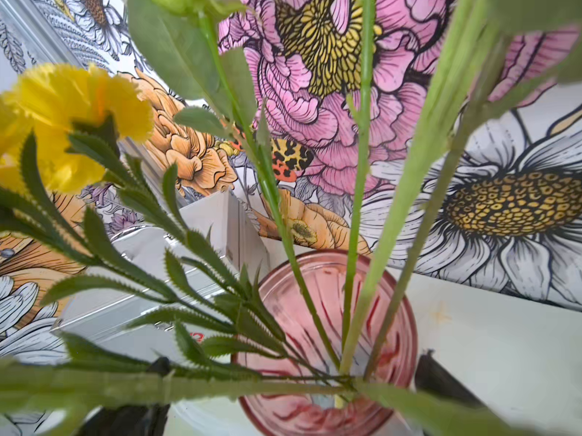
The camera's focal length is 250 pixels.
Question: How far apart are the jaw tips and the ruffled bloom at pixel 300,35? I need it in cm.
Answer: 25.1cm.

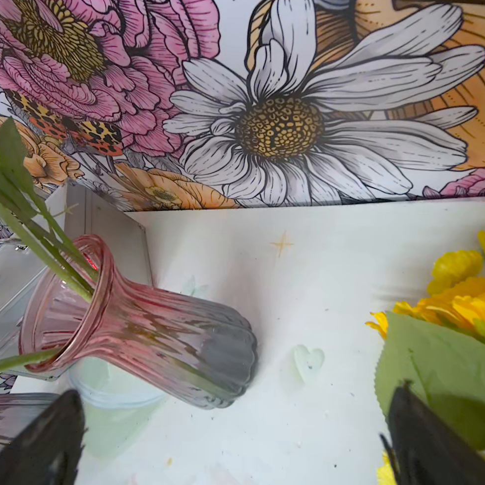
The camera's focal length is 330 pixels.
Question: How far apart are the jaw tips and the vase at pixel 181,342? I need it in cm.
Answer: 22.0cm.

